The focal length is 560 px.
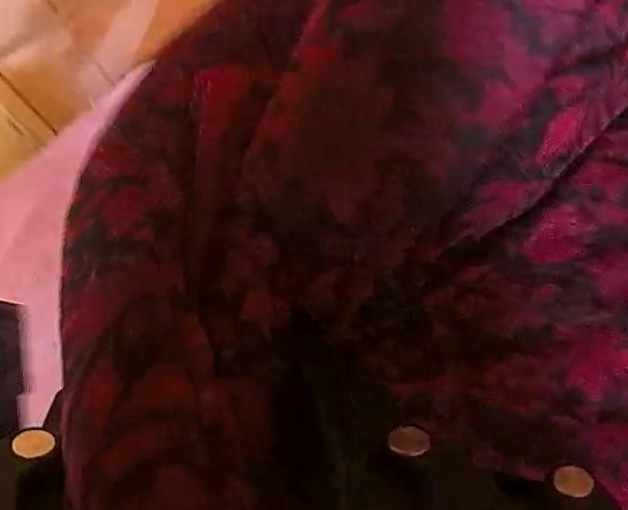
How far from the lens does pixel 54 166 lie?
2.412 ft

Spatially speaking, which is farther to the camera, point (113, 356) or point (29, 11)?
point (29, 11)

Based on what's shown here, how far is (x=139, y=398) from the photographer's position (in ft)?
0.282

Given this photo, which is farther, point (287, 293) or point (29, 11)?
point (29, 11)

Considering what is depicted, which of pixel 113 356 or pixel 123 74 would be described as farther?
pixel 123 74

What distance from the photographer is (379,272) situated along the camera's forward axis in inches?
4.86

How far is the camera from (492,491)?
78 mm

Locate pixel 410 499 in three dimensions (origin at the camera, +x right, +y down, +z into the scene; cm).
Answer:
(1.6, 3.8, 8.2)

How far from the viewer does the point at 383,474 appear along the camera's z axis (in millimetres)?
86

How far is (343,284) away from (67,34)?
891 mm

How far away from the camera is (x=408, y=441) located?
0.287 feet

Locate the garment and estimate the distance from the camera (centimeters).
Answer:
[441, 184], 11.8 centimeters

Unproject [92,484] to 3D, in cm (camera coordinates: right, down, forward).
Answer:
(-3.2, 3.6, 7.7)

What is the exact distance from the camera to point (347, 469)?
0.085m

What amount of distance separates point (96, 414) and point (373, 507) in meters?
0.046

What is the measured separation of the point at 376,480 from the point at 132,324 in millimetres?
49

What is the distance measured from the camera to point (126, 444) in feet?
0.264

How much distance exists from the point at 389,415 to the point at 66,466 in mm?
55
